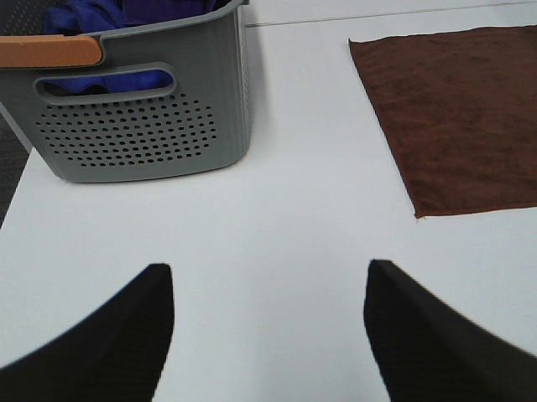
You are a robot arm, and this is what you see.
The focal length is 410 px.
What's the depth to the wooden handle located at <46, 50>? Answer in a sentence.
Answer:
The camera depth at the wooden handle located at <46, 50> is 33.8 cm.
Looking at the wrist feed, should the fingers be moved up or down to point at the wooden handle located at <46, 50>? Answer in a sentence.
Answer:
In the camera picture, the vertical way to aim at the wooden handle located at <46, 50> is up.
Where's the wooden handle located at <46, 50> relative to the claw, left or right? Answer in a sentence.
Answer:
Compared with the jaws, the wooden handle located at <46, 50> is off to the left.
